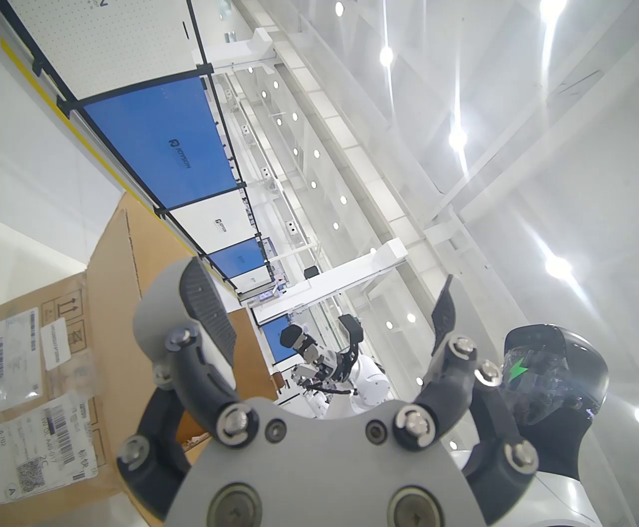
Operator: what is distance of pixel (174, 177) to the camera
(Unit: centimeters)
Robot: 266 cm
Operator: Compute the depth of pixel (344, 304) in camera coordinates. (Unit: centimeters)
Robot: 832 cm
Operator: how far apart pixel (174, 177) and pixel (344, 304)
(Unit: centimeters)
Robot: 659 cm
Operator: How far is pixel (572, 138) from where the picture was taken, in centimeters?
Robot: 316 cm
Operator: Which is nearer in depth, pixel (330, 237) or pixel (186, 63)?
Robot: Pixel (186, 63)
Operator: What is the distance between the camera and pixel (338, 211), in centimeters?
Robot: 813 cm
